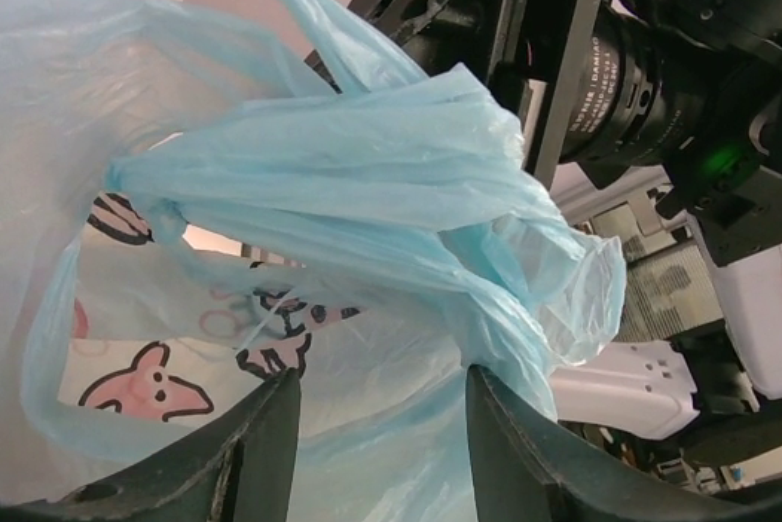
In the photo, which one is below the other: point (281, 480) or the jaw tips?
point (281, 480)
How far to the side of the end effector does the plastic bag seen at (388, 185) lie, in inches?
right 0.1 inches
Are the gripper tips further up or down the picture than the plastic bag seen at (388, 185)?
down
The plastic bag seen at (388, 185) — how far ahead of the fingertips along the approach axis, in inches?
0.6 inches
